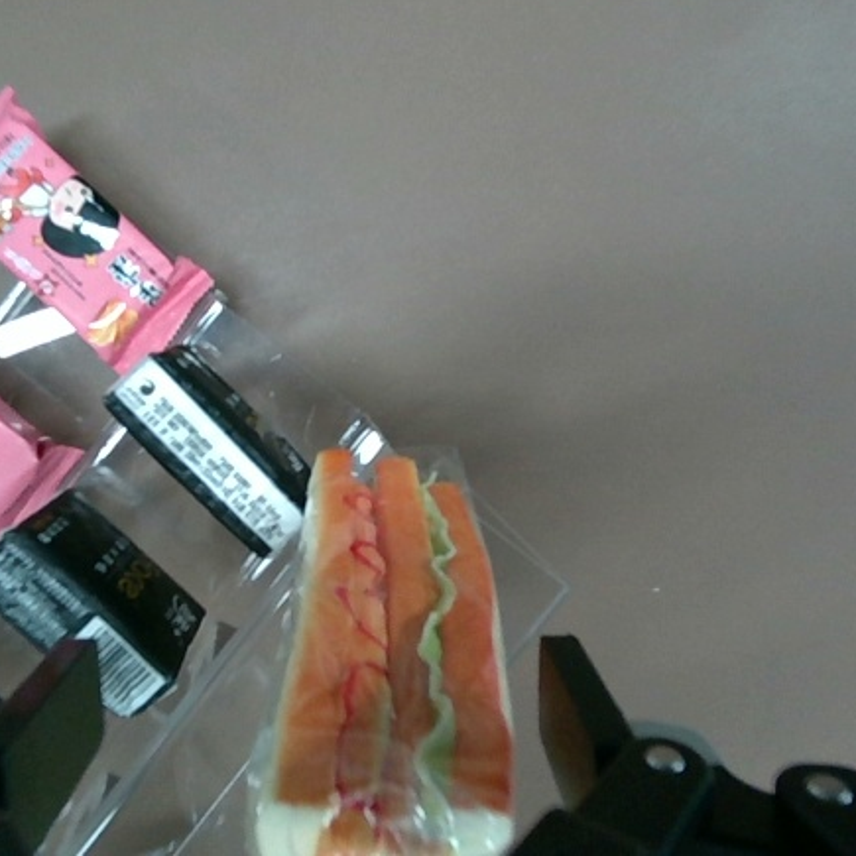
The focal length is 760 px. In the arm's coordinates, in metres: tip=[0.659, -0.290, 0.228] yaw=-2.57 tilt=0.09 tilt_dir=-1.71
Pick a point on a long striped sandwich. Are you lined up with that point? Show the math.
Long striped sandwich: at (394, 742)
Going straight down, the gripper lands at: (327, 616)
Error right in the picture ≈ 0.013 m
Error up in the picture ≈ -0.018 m
Picture right, in the arm's axes = (cos(yaw), sin(yaw)) = (cos(-2.57), sin(-2.57)) = (-0.841, -0.541)
Picture up, in the arm's axes = (-sin(yaw), cos(yaw)) = (0.541, -0.841)
Move = error right × picture right + error up × picture up = 0.013 × (-0.841, -0.541) + (-0.018) × (0.541, -0.841) = (-0.021, 0.008) m
New position = tip + move = (0.659, -0.290) + (-0.021, 0.008) = (0.638, -0.282) m
Length of the move = √((-0.021)² + 0.008²) = 0.022 m
Lined up (within 0.02 m)? 0.022 ≥ 0.02, so no
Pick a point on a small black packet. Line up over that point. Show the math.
Small black packet: at (61, 575)
Going straight down, the gripper lands at: (327, 616)
Error right in the picture ≈ -0.086 m
Error up in the picture ≈ -0.011 m, after correcting for the viewing angle (in raw pixels, the point is above the landing spot)
Picture right, in the arm's axes = (cos(yaw), sin(yaw)) = (cos(-2.57), sin(-2.57)) = (-0.841, -0.541)
Picture up, in the arm's axes = (-sin(yaw), cos(yaw)) = (0.541, -0.841)
Move = error right × picture right + error up × picture up = -0.086 × (-0.841, -0.541) + (-0.011) × (0.541, -0.841) = (0.066, 0.056) m
New position = tip + move = (0.659, -0.290) + (0.066, 0.056) = (0.725, -0.234) m
Length of the move = √(0.066² + 0.056²) = 0.087 m
Already lined up (within 0.02 m)? 0.087 ≥ 0.02, so no
